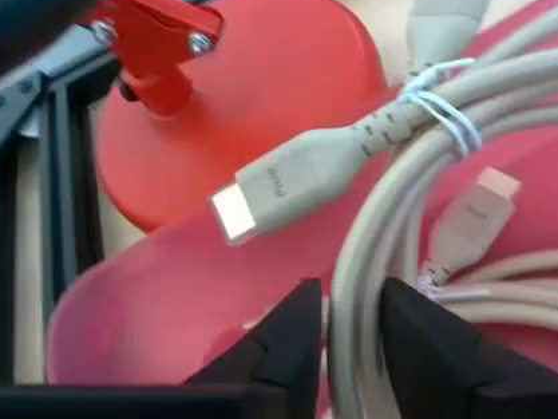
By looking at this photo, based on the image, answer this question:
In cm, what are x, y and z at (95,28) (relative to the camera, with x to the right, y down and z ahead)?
(-7.4, -7.3, 18.4)

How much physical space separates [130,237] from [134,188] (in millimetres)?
29

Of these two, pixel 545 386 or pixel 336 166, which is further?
pixel 336 166

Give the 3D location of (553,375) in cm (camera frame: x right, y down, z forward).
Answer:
(3.9, 2.4, 5.8)

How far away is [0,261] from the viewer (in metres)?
0.242

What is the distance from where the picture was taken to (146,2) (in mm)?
172

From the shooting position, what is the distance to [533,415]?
0.042 meters

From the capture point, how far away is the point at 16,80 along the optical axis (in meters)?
0.298

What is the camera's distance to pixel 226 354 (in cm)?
6.8

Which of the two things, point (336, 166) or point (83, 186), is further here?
point (83, 186)

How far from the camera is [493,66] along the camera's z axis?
101mm

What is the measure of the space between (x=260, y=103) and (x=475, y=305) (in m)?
0.130

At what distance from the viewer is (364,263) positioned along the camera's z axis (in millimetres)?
104

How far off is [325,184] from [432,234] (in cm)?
6.7

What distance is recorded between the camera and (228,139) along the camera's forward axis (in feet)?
0.671

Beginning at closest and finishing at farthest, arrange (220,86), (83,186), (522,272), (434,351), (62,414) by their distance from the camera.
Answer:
(62,414) < (434,351) < (522,272) < (220,86) < (83,186)

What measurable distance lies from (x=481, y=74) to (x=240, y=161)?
117 millimetres

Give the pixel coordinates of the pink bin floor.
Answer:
[151, 329]
